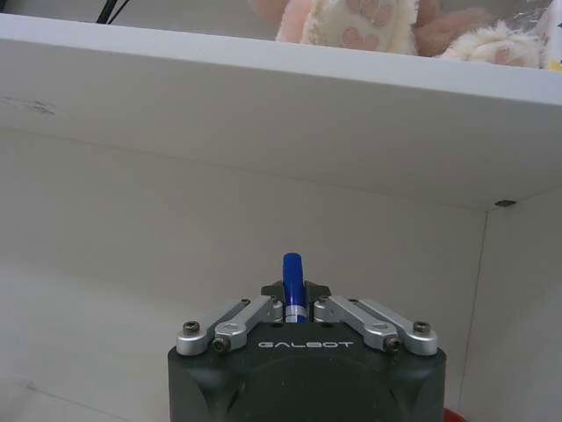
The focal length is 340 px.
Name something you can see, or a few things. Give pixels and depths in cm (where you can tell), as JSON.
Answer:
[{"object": "white shelf", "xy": [264, 98], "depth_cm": 20.6}, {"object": "blue pen", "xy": [291, 287]}, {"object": "pink teddy bear", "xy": [386, 25], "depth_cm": 18.0}]

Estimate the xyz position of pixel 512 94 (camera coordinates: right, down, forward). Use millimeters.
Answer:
(107, -54, 152)

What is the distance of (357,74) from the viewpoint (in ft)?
0.544

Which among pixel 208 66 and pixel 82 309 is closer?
pixel 208 66

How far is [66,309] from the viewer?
401 millimetres

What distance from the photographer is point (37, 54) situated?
214 millimetres

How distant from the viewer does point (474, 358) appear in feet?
1.027

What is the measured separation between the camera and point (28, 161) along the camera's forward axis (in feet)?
1.446

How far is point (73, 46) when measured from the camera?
0.642 ft

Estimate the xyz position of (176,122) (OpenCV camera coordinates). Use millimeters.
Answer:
(-81, -76, 283)

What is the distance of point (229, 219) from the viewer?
15.14 inches

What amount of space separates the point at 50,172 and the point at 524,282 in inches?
20.37

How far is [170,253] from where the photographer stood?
0.390 metres

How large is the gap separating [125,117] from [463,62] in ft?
0.852

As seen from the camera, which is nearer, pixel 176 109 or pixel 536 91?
pixel 536 91

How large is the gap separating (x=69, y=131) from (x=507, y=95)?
41.8 cm

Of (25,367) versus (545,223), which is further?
(25,367)

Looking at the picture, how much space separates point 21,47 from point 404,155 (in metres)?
0.259
